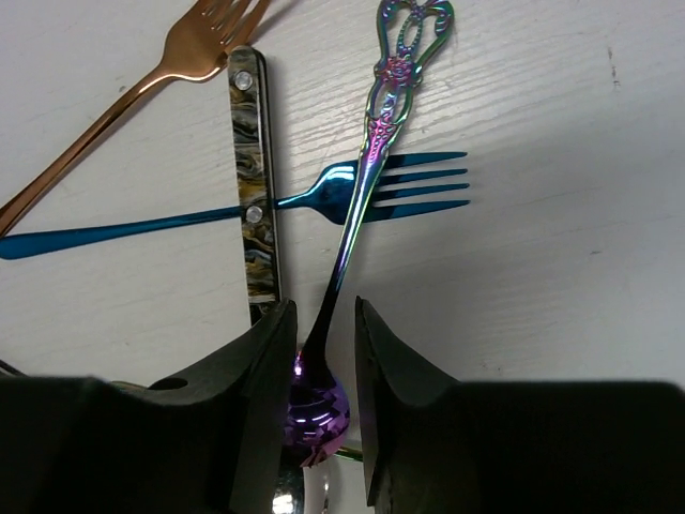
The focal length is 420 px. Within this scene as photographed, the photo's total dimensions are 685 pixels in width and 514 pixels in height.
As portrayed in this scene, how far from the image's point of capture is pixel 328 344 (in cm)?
17.7

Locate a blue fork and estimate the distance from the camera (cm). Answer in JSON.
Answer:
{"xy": [338, 191], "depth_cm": 16.0}

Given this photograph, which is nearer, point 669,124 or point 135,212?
point 669,124

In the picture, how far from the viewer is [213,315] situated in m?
0.184

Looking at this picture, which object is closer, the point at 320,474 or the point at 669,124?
the point at 669,124

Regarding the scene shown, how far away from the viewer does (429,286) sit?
0.537 ft

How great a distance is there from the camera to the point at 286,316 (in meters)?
0.126

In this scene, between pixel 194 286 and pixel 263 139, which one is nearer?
pixel 263 139

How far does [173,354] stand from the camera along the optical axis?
0.632 feet

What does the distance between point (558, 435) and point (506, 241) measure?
5.21 inches

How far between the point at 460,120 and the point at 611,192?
0.058m

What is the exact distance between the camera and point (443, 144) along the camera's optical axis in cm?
15.1

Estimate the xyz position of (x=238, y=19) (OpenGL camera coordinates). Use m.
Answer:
(-0.039, 0.090, -0.153)

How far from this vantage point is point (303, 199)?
16.4 centimetres

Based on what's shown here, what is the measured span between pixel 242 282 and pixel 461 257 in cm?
9.0

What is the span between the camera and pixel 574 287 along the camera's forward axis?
6.05 inches

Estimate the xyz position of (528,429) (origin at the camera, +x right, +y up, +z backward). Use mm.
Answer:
(14, -13, -32)

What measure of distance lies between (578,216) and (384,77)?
85mm
